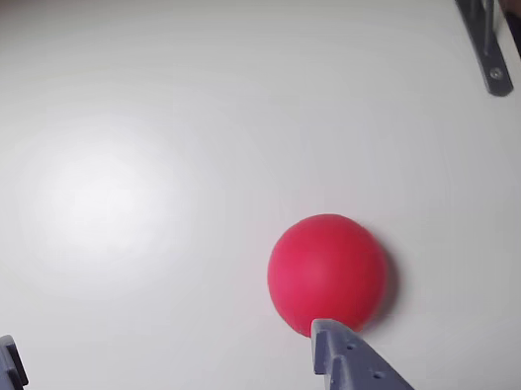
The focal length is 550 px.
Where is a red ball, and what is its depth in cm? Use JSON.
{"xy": [326, 273], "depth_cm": 24.8}
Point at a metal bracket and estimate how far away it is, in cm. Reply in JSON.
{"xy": [486, 43], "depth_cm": 30.4}
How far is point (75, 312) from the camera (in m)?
0.30
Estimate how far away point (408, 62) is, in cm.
31.5
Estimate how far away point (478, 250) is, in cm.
30.4
